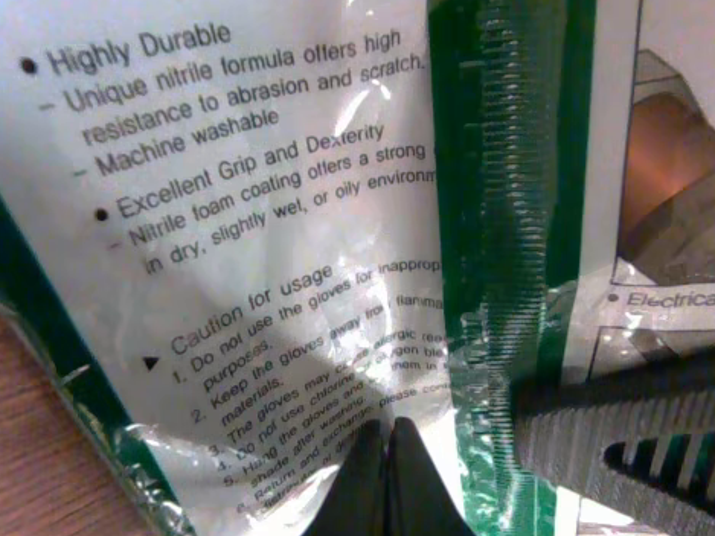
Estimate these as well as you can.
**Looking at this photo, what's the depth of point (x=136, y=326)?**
7.0 centimeters.

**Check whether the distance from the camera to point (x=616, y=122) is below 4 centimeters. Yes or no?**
No.

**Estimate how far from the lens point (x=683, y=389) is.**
7.6 centimeters.

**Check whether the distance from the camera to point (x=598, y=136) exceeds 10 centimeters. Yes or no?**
No.

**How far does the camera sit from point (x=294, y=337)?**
8.4 centimeters.

